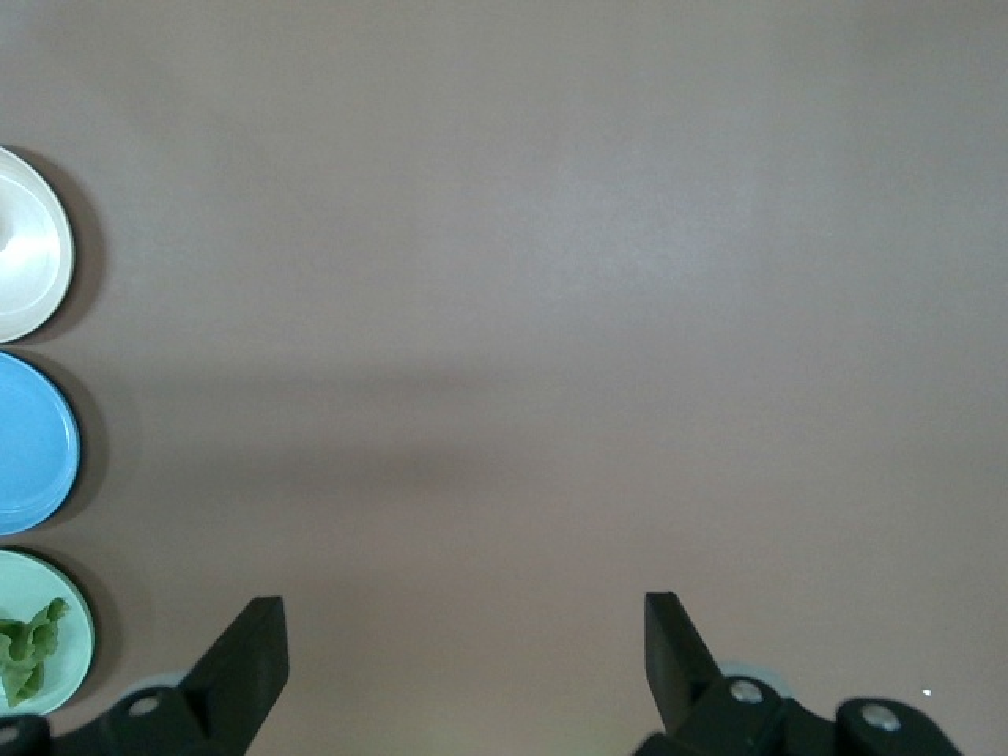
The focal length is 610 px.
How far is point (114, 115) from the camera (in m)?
0.595
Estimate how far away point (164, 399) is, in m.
0.633
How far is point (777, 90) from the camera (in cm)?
58.4
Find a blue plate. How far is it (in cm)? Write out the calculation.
Pixel: (40, 440)
Opposite edges: (40, 374), (40, 522)
Apparent size = 522 − 374 = 148 px
True size ≈ 15.5 cm
Depth = focal length × true size / apparent size = 610 × 15.5 / 148 = 63.9 cm
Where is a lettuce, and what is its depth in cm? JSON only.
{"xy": [29, 644], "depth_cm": 64.0}
